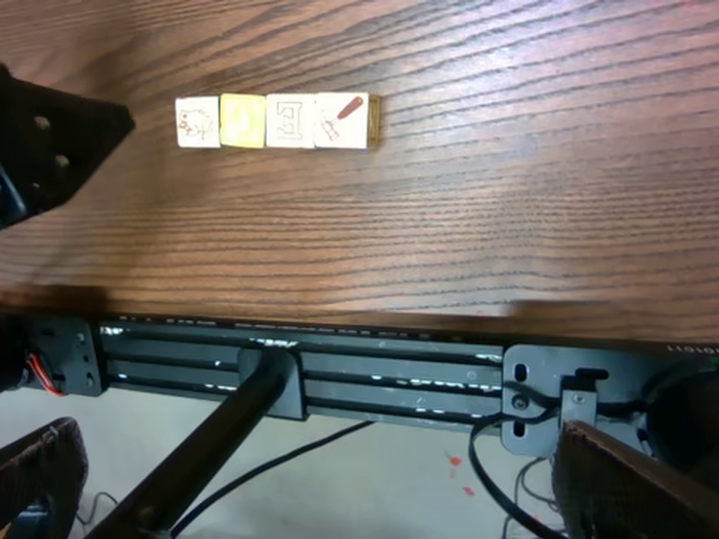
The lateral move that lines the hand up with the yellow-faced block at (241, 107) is 4.6 cm to the left.
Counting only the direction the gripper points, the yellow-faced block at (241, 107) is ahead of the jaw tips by 23.1 cm.
